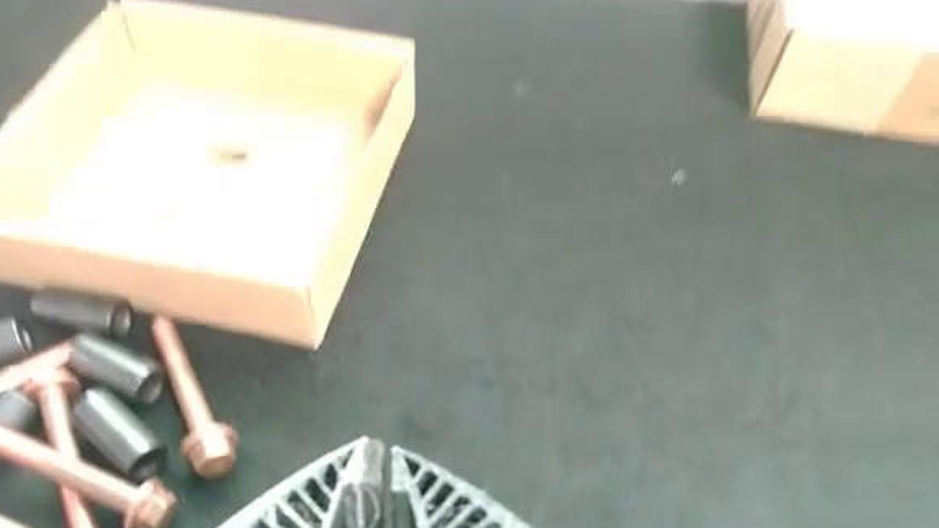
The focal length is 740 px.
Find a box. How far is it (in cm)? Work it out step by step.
Pixel: (354, 229)
Opposite edges: (7, 118), (378, 197)
Apparent size = sqrt((378 - 7)**2 + (197 - 118)**2) = 379 px
Actual size ~ 16.5 cm
Distance from the camera = focal length * actual size / apparent size = 740 * 16.5 / 379 = 32.2 cm
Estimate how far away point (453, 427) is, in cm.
28.6
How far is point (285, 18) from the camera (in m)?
0.426
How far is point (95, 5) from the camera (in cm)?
42.7
